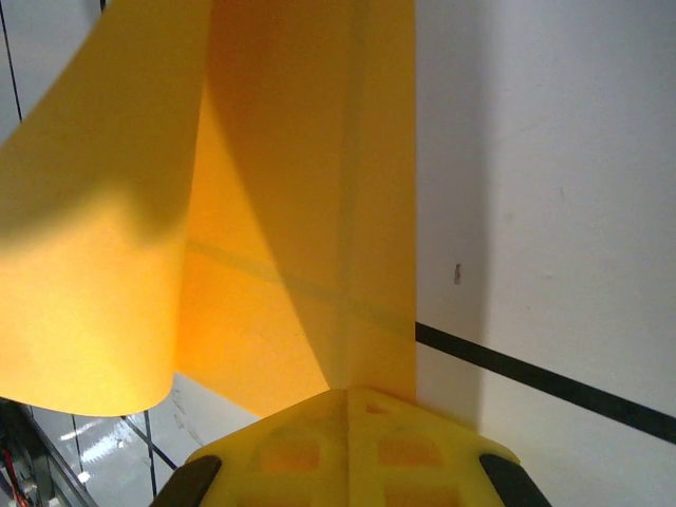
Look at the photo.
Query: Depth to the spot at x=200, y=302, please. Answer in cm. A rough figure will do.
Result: 13
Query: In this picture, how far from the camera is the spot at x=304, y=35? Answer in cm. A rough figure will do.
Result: 8
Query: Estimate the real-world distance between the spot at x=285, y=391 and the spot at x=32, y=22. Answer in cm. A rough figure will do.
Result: 18
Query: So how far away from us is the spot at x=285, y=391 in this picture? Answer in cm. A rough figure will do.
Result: 11
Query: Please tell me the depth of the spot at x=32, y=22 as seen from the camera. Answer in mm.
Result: 165
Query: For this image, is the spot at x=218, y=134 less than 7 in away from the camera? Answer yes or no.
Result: yes
